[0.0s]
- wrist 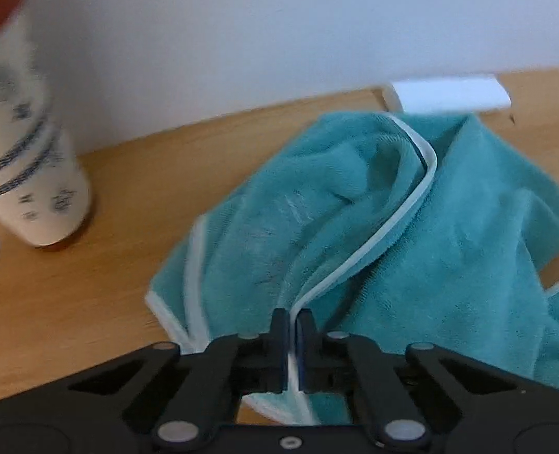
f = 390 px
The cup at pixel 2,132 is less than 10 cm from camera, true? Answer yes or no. no
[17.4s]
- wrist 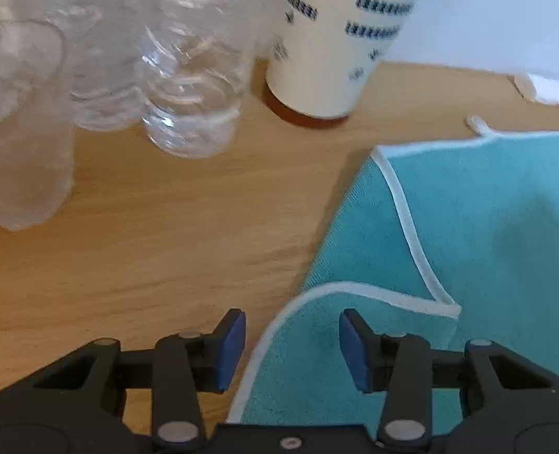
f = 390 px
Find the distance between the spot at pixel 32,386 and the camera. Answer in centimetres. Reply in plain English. About 6.8 cm from the camera.
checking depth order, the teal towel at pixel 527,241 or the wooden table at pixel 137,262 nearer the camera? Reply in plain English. The wooden table is closest.
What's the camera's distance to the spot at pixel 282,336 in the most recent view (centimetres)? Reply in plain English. Its depth is about 18.1 cm.
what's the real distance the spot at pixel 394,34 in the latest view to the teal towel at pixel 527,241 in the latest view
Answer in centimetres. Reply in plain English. approx 17.7 cm
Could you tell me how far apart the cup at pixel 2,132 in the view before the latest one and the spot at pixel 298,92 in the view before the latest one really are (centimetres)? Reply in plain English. About 23.8 cm.
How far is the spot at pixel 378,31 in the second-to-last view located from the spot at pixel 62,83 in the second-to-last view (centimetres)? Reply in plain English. I get 24.8 cm.
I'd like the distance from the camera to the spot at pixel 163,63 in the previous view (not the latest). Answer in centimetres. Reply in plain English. Approximately 25.7 cm.
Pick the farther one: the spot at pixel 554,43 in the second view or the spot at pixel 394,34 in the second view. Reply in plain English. The spot at pixel 554,43 in the second view is the farther one.
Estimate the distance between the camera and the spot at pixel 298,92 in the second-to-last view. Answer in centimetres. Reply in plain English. Roughly 32.4 cm.
